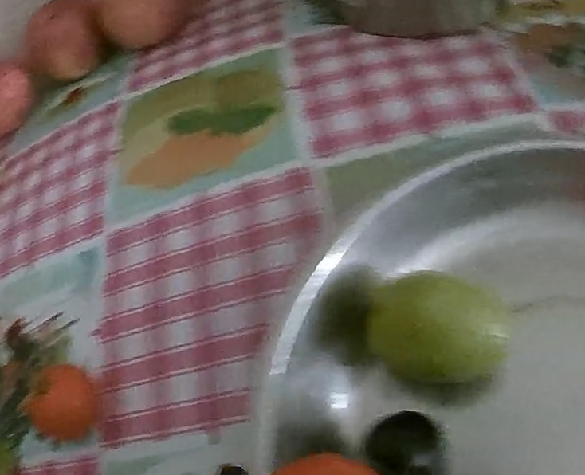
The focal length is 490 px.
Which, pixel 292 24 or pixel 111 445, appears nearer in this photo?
pixel 111 445

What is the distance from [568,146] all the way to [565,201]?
24 millimetres

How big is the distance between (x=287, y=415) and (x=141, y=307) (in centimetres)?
10.8

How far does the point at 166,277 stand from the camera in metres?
0.237

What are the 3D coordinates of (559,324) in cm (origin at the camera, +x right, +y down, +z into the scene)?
(10.5, 3.0, 17.0)

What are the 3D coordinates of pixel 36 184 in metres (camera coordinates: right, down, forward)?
(-0.183, -0.047, 0.319)

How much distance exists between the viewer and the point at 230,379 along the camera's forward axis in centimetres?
19.8

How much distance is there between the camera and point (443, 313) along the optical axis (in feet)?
0.497

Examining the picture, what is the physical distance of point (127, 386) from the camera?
21.2 centimetres

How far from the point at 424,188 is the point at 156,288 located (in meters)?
0.135

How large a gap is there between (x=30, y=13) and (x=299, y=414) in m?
0.433

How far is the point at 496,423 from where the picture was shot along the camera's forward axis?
0.158 metres

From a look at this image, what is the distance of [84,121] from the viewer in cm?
33.9

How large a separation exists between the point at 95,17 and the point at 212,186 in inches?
9.14

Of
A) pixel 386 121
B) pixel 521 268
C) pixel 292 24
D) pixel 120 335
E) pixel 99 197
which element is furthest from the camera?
pixel 292 24

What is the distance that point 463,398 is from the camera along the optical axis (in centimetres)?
16.6

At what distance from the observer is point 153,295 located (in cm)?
23.4

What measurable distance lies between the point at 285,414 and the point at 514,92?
7.93 inches

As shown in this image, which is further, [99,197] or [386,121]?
[99,197]

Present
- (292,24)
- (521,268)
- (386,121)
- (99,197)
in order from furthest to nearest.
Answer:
1. (292,24)
2. (99,197)
3. (386,121)
4. (521,268)

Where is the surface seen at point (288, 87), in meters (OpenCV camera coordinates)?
(-0.003, -0.091, 0.284)

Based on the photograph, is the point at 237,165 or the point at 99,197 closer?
the point at 237,165

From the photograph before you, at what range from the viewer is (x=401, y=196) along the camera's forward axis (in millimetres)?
184
